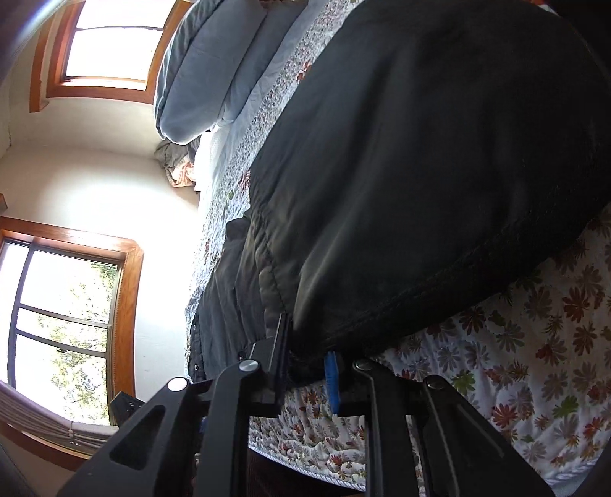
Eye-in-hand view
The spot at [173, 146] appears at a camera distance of 170.9 centimetres.
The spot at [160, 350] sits 118.8 centimetres from the camera.
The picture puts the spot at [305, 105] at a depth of 13.5 centimetres.
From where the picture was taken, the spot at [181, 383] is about 6.7 centimetres away.
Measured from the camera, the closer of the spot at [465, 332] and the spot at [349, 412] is the spot at [349, 412].
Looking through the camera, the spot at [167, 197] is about 176.5 centimetres away.
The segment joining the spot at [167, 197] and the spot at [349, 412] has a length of 218.7 centimetres.
